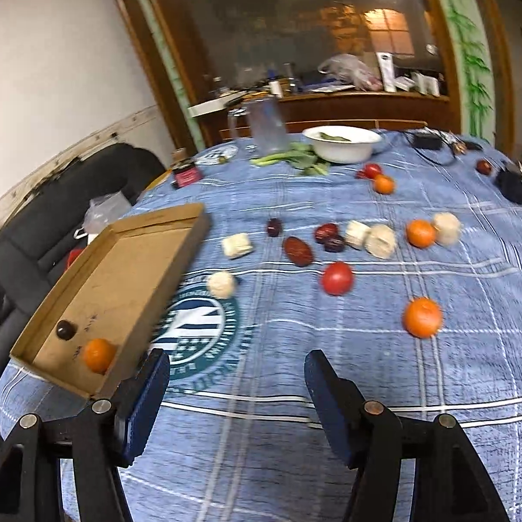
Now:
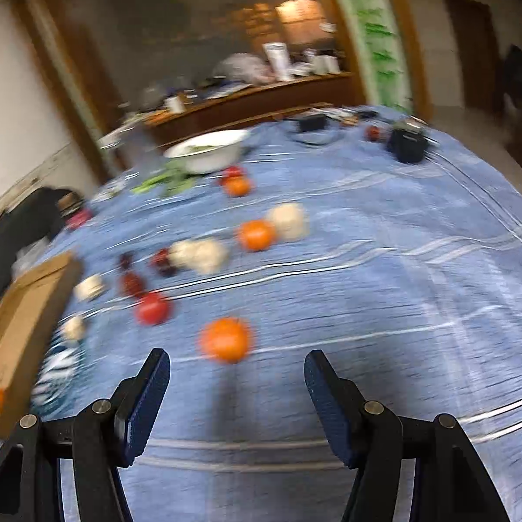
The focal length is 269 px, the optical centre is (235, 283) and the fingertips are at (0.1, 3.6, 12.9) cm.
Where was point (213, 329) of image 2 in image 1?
[416, 306]
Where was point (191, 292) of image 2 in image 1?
[368, 271]
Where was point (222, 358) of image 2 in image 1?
[420, 332]
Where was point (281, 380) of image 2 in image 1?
[463, 356]
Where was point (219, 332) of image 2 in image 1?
[423, 309]
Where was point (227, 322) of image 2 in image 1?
[428, 301]
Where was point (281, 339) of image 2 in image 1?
[456, 324]
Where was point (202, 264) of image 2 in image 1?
[378, 247]
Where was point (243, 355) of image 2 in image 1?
[437, 331]
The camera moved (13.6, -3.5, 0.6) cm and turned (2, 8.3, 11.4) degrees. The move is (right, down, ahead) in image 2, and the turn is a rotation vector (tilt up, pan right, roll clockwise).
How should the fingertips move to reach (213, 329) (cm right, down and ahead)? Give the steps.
Same point in image 1: (416, 306)
Lens distortion: too large to triangulate
Estimated depth ≈ 19.2 cm
Right of the camera = (x − centre x) × depth / focal length = (213 − 235) × 19.2 / 269 = -1.6 cm
Down from the camera = (y − centre y) × depth / focal length = (329 − 283) × 19.2 / 269 = 3.3 cm
Offset = (right, down, depth) − fingertips = (-1.6, 3.3, 19.2) − (0.1, 3.6, 12.9) = (-1.7, -0.3, 6.3) cm
Between the fingers? no
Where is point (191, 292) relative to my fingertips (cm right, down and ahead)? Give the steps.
Same point in image 1: (368, 271)
Lens distortion: too large to triangulate
Estimated depth ≈ 26.2 cm
Right of the camera = (x − centre x) × depth / focal length = (191 − 235) × 26.2 / 269 = -4.3 cm
Down from the camera = (y − centre y) × depth / focal length = (292 − 283) × 26.2 / 269 = 0.9 cm
Offset = (right, down, depth) − fingertips = (-4.3, 0.9, 26.2) − (0.1, 3.6, 12.9) = (-4.4, -2.7, 13.3) cm
Between the fingers? no
